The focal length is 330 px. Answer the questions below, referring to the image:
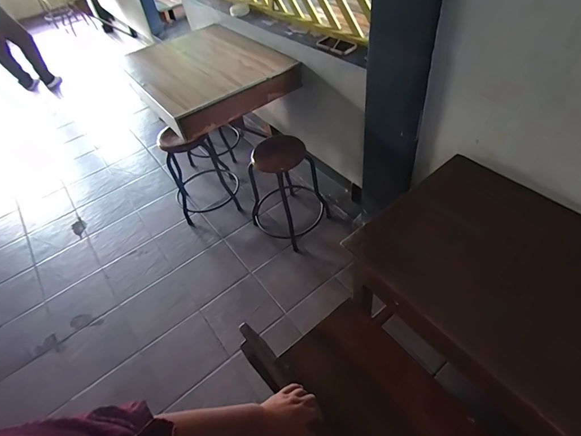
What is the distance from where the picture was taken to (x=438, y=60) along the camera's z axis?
866 millimetres

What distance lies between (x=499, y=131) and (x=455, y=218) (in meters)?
0.291

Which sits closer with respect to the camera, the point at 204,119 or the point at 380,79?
the point at 380,79

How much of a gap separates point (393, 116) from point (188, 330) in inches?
49.47

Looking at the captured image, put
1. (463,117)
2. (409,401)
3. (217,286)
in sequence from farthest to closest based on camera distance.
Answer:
(217,286), (463,117), (409,401)

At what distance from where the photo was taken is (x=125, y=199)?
213.6cm

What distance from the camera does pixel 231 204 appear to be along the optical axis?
6.270 feet

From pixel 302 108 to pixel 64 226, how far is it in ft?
5.195

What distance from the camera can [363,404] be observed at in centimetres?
78.1

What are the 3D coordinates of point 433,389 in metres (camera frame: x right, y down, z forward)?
(0.346, 0.414, 0.777)

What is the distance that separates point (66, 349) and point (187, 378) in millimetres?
628

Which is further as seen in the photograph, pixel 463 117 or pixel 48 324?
pixel 48 324

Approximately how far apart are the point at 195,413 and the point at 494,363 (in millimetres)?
1156

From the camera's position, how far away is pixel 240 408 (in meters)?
0.502

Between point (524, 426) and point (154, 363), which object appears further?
point (154, 363)

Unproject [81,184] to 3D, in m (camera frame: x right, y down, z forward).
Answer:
(-1.382, -0.222, 2.276)

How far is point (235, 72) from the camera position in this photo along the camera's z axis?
4.803 ft

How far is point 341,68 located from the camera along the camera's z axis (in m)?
1.313

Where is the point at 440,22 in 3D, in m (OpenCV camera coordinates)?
(0.378, -0.489, 0.805)

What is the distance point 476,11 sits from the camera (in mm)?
724

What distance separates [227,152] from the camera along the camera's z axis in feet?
7.288

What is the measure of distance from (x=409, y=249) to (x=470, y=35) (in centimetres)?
62.3

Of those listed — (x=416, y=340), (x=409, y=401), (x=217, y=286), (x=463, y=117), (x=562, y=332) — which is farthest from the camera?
(x=217, y=286)
